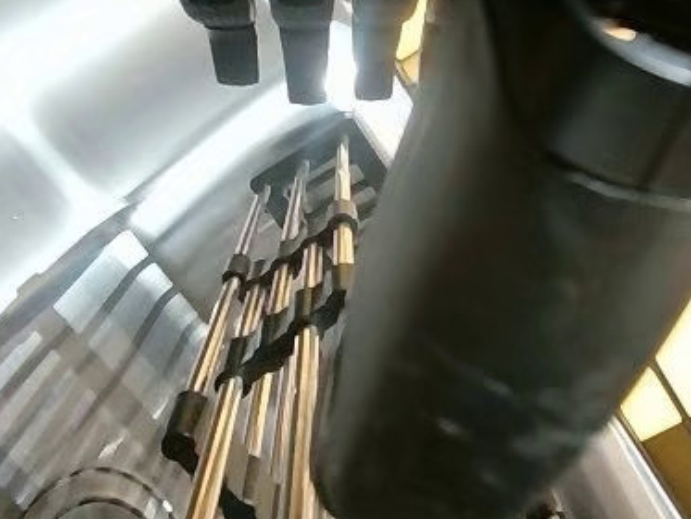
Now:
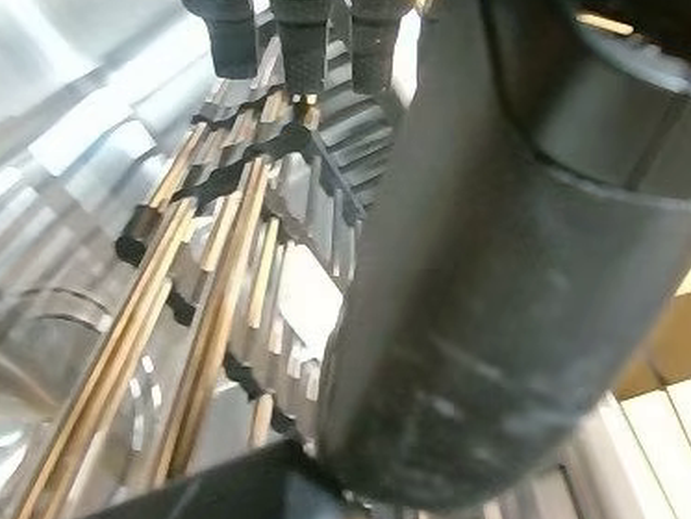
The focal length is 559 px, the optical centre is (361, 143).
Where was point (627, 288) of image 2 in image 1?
on the gripper
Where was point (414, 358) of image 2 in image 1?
on the gripper
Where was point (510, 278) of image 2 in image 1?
on the gripper
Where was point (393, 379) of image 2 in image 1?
on the gripper
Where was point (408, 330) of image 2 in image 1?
on the gripper
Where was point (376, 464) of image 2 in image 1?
on the gripper
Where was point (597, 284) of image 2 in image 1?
on the gripper
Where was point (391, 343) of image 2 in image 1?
on the gripper
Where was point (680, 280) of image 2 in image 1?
on the gripper
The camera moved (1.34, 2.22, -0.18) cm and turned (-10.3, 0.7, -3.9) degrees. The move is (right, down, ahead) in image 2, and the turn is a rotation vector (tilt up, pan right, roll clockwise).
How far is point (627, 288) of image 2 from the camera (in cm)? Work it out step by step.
In image 1: it moves with the camera, so can't triangulate
Estimated depth ≈ 6.4 cm
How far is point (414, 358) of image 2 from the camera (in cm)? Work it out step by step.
In image 1: it moves with the camera, so can't triangulate
Estimated depth ≈ 7.5 cm
